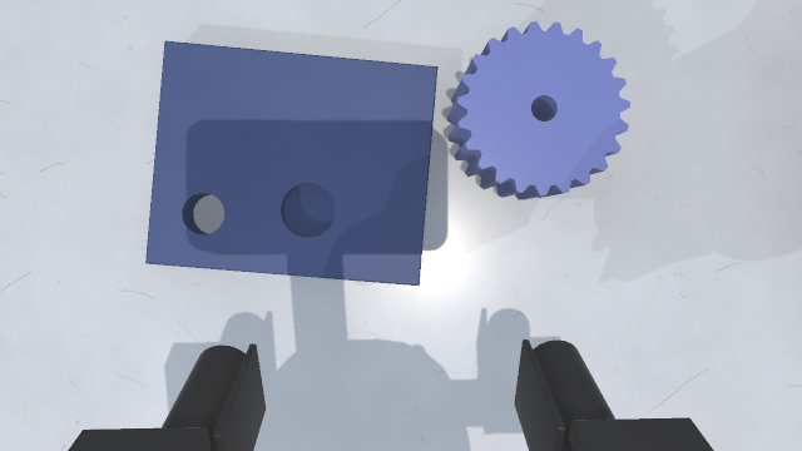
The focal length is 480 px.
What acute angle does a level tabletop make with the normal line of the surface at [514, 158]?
90 degrees

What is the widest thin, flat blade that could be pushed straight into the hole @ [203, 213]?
1.3 centimetres

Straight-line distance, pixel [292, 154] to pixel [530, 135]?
7.1 centimetres

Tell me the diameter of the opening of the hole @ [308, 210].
1.7 centimetres

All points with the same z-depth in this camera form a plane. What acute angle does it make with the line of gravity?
88 degrees

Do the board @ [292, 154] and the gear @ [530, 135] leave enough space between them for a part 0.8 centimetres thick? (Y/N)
N

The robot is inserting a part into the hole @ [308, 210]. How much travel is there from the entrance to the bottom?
0.5 centimetres

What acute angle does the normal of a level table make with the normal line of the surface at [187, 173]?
0 degrees

